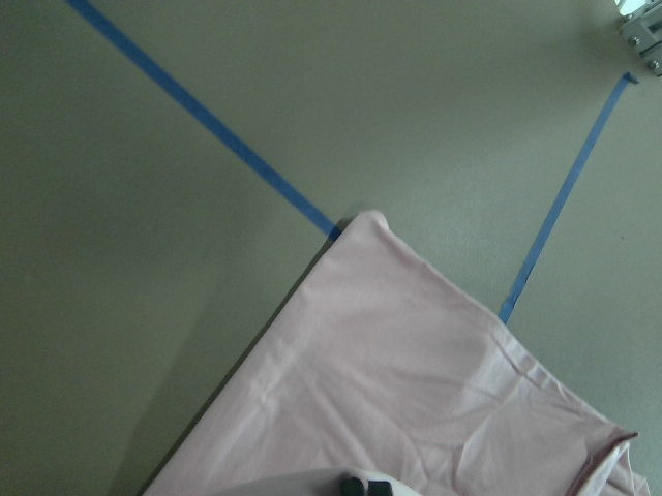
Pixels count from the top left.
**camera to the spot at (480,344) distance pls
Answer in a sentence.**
The camera is 35.5 centimetres from the spot at (480,344).

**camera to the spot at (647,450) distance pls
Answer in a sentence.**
The camera is 39.1 centimetres from the spot at (647,450).

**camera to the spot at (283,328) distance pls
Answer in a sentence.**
The camera is 30.2 centimetres from the spot at (283,328).

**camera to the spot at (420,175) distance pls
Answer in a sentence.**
The camera is 36.5 centimetres from the spot at (420,175).

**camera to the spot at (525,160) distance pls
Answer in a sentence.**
The camera is 40.9 centimetres from the spot at (525,160).

